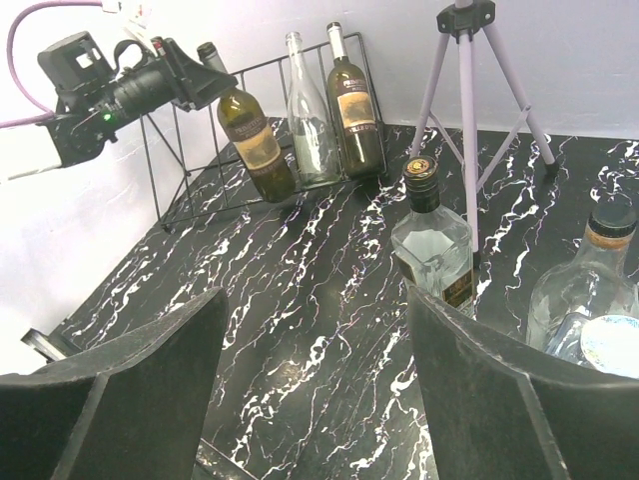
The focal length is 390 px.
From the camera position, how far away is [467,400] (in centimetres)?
9.0

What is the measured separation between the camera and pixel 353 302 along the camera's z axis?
1.973ft

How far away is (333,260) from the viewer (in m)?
0.666

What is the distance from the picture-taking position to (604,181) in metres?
0.595

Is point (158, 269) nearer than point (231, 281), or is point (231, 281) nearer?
point (231, 281)

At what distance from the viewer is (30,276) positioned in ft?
2.524

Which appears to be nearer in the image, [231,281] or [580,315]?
[580,315]

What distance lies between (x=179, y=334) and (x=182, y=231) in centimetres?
80.2

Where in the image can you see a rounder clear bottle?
(594, 281)

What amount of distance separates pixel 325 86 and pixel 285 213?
26.0 centimetres

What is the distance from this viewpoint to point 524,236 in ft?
1.902

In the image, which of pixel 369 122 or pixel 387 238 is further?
pixel 369 122

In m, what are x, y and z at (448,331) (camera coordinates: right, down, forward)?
(0.034, 0.023, 0.102)

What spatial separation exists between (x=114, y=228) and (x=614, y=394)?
0.978 m

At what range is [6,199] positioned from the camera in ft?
2.329

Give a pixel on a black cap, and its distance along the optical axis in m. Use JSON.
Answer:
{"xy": [422, 188], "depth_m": 0.339}

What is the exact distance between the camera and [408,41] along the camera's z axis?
71.2 cm

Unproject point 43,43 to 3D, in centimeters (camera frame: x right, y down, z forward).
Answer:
(-50.2, -36.3, 70.2)

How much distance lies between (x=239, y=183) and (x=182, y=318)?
2.702ft
